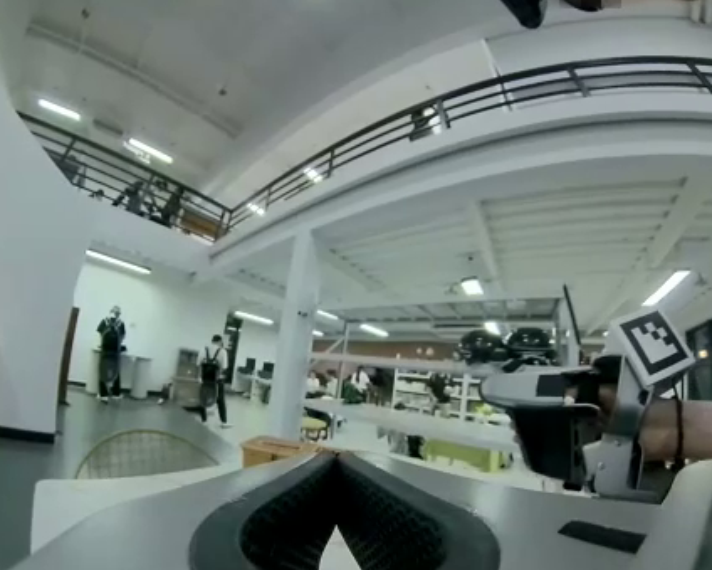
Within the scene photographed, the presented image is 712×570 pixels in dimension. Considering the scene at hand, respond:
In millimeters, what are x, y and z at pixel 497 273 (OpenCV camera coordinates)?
(1795, -187, 3074)

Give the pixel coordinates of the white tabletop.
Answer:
(68, 508)

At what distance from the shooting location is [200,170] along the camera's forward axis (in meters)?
6.497

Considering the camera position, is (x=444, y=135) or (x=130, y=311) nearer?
(x=444, y=135)

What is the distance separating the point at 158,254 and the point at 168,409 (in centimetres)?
263.5

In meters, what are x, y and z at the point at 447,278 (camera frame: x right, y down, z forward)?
(1.390, -0.122, 3.823)

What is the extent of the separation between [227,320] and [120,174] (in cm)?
364.0

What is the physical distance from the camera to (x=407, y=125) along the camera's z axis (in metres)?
2.599

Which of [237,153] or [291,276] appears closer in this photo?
[291,276]

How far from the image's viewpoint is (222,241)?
376.5 centimetres

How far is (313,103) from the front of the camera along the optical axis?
3.862 m

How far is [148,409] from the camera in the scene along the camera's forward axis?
2878mm

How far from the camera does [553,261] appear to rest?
2845 mm

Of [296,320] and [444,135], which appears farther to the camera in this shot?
[296,320]

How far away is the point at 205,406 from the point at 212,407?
64.3 centimetres

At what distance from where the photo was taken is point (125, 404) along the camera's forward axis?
271.4 centimetres

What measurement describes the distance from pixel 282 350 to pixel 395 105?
14.763 ft

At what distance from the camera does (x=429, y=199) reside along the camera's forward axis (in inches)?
77.86

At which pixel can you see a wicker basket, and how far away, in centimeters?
(279, 451), 48.5 centimeters
